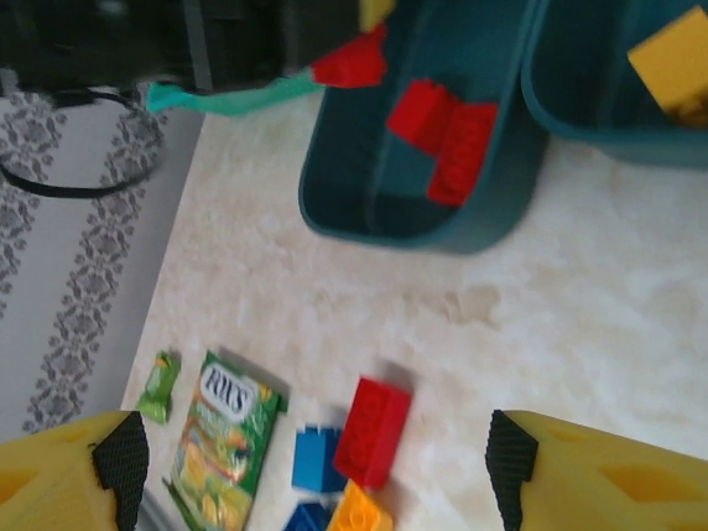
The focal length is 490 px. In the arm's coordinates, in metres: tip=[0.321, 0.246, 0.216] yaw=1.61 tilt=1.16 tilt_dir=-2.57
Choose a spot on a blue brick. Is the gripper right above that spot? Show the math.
Blue brick: pixel (317, 475)
Where the gripper would land: (665, 463)
Gap right in the image ≈ -0.195 m
Gap up in the image ≈ 0.000 m
Image right, in the arm's axes = (cos(yaw), sin(yaw)) = (cos(1.61), sin(1.61)) = (-0.039, 0.999)
Image up, in the arm's axes = (-sin(yaw), cos(yaw)) = (-0.999, -0.039)
Move = gap right * image right + gap up * image up = -0.195 * (-0.039, 0.999) + 0.000 * (-0.999, -0.039) = (0.008, -0.195) m
Target = tip + move = (0.321, 0.246) + (0.008, -0.195) = (0.329, 0.051) m
Distance to move = sqrt(0.008^2 + (-0.195)^2) = 0.195 m
Lined up (within 0.02 m)? 0.195 >= 0.02, so no
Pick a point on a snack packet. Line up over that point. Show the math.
Snack packet: pixel (218, 463)
Where the gripper would land: (665, 463)
Gap right in the image ≈ -0.326 m
Gap up in the image ≈ 0.013 m
Image right, in the arm's axes = (cos(yaw), sin(yaw)) = (cos(1.61), sin(1.61)) = (-0.039, 0.999)
Image up, in the arm's axes = (-sin(yaw), cos(yaw)) = (-0.999, -0.039)
Move = gap right * image right + gap up * image up = -0.326 * (-0.039, 0.999) + 0.013 * (-0.999, -0.039) = (0.000, -0.326) m
Target = tip + move = (0.321, 0.246) + (0.000, -0.326) = (0.321, -0.080) m
Distance to move = sqrt(0.000^2 + (-0.326)^2) = 0.326 m
Lined up before moving (within 0.02 m)? 0.326 >= 0.02, so no
